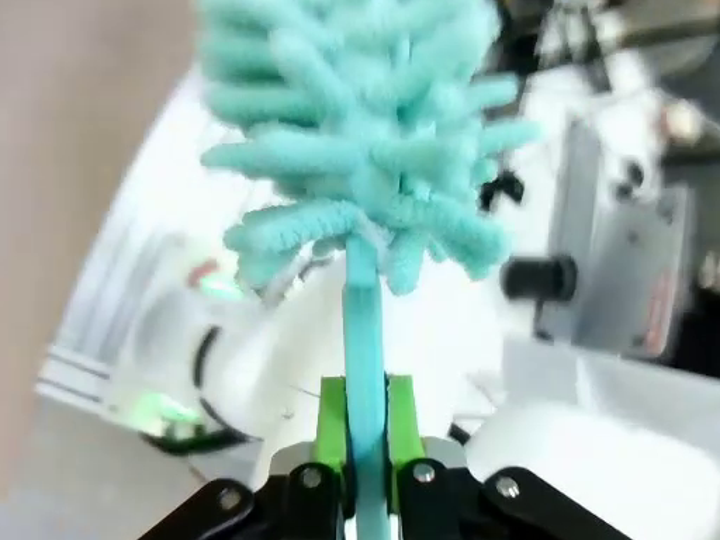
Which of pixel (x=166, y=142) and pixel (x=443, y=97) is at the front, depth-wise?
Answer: pixel (x=443, y=97)
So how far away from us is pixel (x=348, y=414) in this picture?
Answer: 5.0 inches
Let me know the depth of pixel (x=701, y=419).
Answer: 16.6 inches
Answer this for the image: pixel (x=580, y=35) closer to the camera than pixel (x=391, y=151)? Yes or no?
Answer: no
